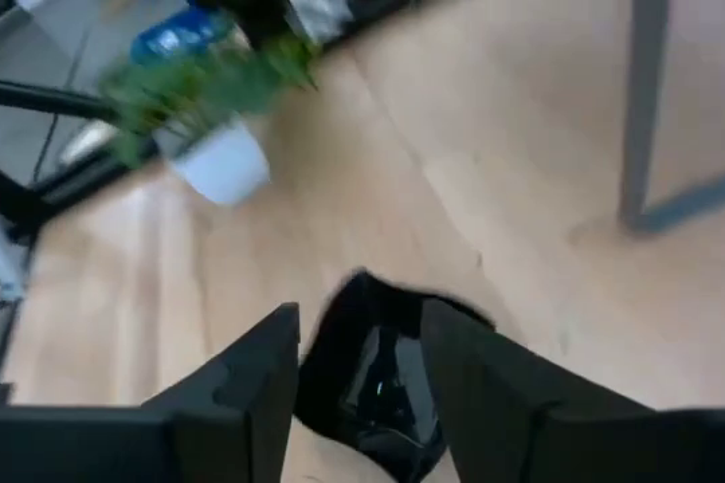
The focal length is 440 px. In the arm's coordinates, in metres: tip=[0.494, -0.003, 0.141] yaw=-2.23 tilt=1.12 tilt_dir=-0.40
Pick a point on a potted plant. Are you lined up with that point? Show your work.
Potted plant: at (185, 95)
Going straight down, the gripper lands at: (474, 452)
Error right in the image ≈ -0.124 m
Error up in the image ≈ 0.222 m
Image right, in the arm's axes = (cos(yaw), sin(yaw)) = (cos(-2.23), sin(-2.23)) = (-0.612, -0.790)
Image up, in the arm's axes = (-sin(yaw), cos(yaw)) = (0.790, -0.612)
Move = error right × image right + error up × image up = -0.124 × (-0.612, -0.790) + 0.222 × (0.790, -0.612) = (0.251, -0.038) m
Target = tip + move = (0.494, -0.003) + (0.251, -0.038) = (0.745, -0.041) m
Length of the move = √(0.251² + (-0.038)²) = 0.254 m
Lined up (within 0.02 m)? 0.254 ≥ 0.02, so no
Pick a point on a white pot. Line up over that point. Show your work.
White pot: at (222, 165)
Going straight down, the gripper lands at: (474, 452)
Error right in the image ≈ -0.136 m
Error up in the image ≈ 0.215 m
Image right, in the arm's axes = (cos(yaw), sin(yaw)) = (cos(-2.23), sin(-2.23)) = (-0.612, -0.790)
Image up, in the arm's axes = (-sin(yaw), cos(yaw)) = (0.790, -0.612)
Move = error right × image right + error up × image up = -0.136 × (-0.612, -0.790) + 0.215 × (0.790, -0.612) = (0.253, -0.024) m
Target = tip + move = (0.494, -0.003) + (0.253, -0.024) = (0.747, -0.027) m
Length of the move = √(0.253² + (-0.024)²) = 0.254 m
Lined up before the move (within 0.02 m)? 0.254 ≥ 0.02, so no
